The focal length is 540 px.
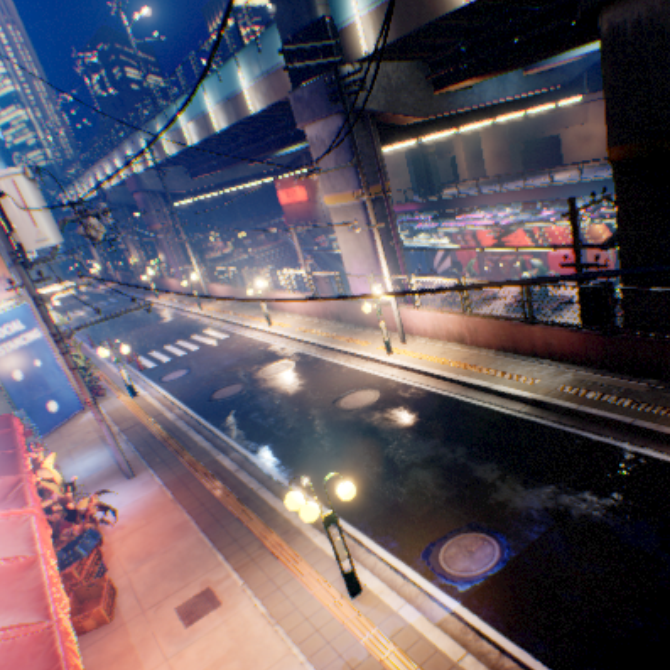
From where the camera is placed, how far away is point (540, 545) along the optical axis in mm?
8401

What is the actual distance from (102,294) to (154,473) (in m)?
50.7

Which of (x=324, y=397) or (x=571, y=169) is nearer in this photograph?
(x=324, y=397)

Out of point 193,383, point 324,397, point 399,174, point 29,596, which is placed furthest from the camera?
point 399,174

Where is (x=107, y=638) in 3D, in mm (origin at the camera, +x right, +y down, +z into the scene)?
(-3882, 5260, 9262)

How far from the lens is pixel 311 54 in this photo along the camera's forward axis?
21.6m

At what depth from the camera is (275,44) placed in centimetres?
2479

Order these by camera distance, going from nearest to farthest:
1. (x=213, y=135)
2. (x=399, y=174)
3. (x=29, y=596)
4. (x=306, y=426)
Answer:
1. (x=29, y=596)
2. (x=306, y=426)
3. (x=213, y=135)
4. (x=399, y=174)

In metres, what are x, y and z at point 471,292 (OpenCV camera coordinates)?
(10.93, -3.18, 42.25)

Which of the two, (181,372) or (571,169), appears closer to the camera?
(181,372)

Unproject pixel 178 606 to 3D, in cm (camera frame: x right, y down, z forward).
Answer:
(-276, 486, 949)

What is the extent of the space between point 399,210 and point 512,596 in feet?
167

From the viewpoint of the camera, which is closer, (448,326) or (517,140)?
(448,326)

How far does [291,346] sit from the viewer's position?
933 inches

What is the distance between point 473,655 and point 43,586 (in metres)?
5.17

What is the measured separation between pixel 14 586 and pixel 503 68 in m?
20.5

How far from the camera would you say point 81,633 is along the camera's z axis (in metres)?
9.57

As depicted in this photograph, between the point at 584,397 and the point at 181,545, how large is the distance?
379 inches

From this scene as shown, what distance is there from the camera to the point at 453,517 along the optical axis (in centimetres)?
980

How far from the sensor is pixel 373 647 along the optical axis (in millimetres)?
7298

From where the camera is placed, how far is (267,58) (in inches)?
1014

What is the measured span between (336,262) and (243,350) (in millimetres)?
32915

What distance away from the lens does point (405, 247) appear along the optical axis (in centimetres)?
3500
